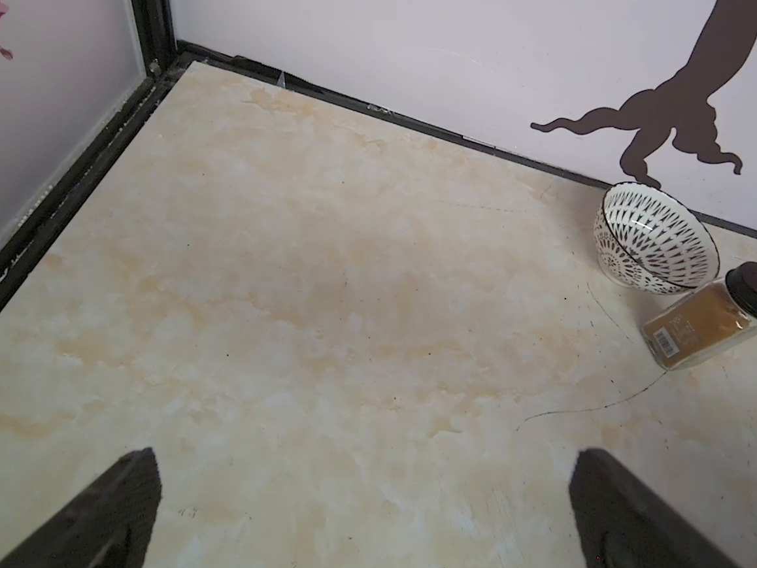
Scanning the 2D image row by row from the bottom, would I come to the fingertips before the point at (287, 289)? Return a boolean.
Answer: True
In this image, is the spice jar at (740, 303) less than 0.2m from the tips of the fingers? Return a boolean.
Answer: False
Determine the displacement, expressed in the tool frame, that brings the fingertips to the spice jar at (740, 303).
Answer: Right by 0.287m; down by 0.109m; forward by 0.208m
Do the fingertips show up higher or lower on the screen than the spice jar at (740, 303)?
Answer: Lower
